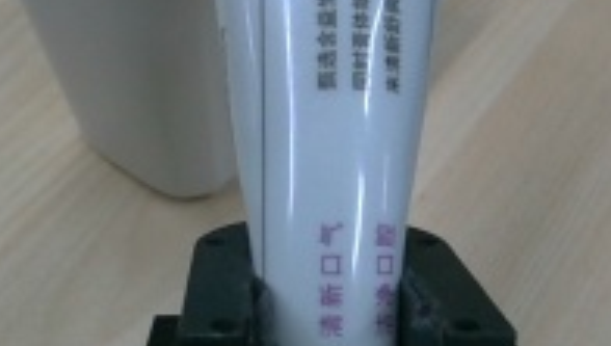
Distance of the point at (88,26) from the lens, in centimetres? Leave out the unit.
18.3
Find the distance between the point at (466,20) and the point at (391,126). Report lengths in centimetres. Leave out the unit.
23.7
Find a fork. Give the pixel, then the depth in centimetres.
Not in the image.
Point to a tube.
(335,169)
